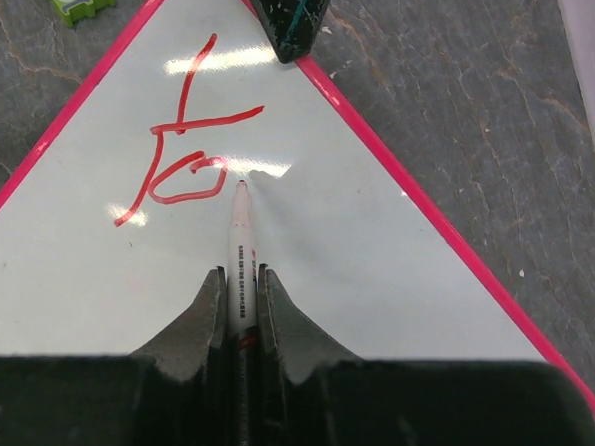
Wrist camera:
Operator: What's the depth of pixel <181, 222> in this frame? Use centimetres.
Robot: approximately 20.1 centimetres
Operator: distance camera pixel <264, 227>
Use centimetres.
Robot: approximately 19.6 centimetres
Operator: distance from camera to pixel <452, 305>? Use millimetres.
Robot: approximately 197 millimetres
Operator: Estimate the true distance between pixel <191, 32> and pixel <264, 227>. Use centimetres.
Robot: approximately 8.9 centimetres
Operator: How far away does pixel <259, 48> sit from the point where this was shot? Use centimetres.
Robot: approximately 17.6 centimetres
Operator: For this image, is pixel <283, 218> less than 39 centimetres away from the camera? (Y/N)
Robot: Y
